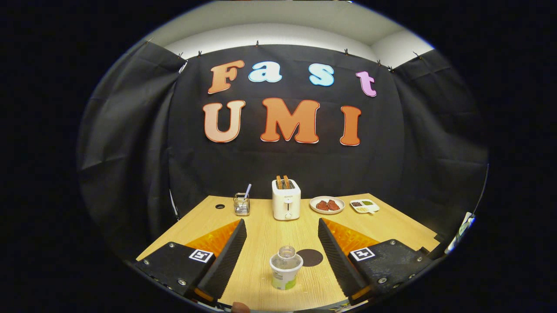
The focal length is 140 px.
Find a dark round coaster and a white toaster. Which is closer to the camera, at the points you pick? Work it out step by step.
Dark round coaster: at (312, 257), depth: about 34.7 cm
White toaster: at (285, 196), depth: about 55.7 cm
Comparison: 34.7 < 55.7
Closer to the camera: dark round coaster
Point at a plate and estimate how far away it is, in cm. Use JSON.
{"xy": [325, 198], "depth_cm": 77.4}
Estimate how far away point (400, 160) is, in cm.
90.9
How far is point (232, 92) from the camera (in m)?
0.791
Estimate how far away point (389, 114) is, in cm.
87.6
